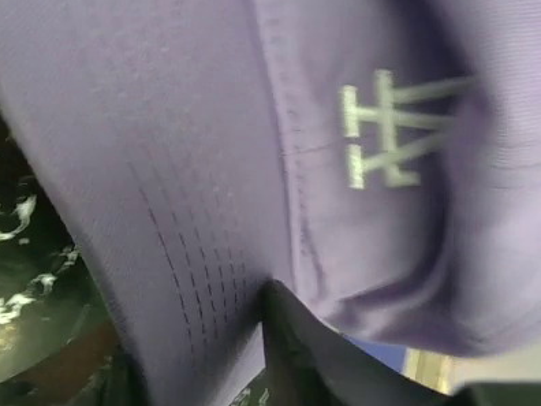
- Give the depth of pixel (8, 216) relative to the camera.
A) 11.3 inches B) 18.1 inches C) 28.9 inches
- A) 11.3 inches
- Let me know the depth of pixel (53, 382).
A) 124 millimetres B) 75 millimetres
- B) 75 millimetres
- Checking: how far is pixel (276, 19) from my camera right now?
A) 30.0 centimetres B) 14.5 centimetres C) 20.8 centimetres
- B) 14.5 centimetres
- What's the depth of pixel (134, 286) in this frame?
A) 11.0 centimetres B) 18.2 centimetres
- A) 11.0 centimetres
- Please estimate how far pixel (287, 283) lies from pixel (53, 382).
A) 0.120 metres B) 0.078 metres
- B) 0.078 metres
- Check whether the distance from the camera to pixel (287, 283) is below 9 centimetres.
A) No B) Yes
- A) No
